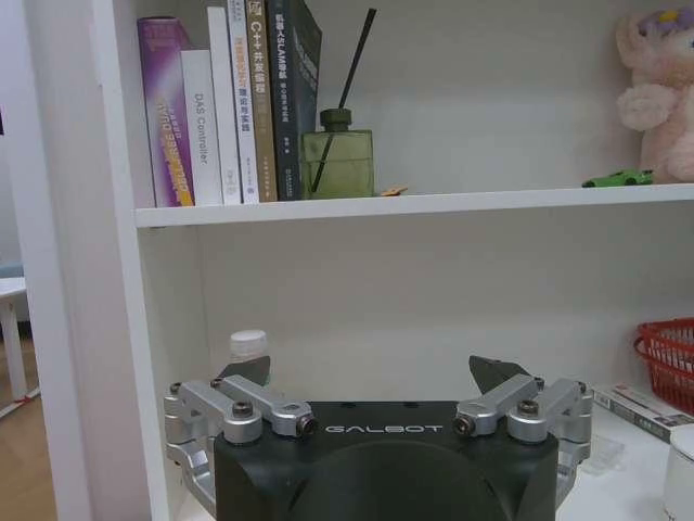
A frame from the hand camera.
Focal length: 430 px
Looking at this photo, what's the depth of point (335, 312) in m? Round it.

0.70 metres

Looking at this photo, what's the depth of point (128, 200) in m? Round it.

0.41 metres

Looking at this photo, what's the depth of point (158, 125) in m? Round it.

0.47 metres

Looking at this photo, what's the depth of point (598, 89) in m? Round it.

0.70 metres

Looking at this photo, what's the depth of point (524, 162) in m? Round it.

0.70 metres

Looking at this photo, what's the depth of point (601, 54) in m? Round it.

0.69 metres

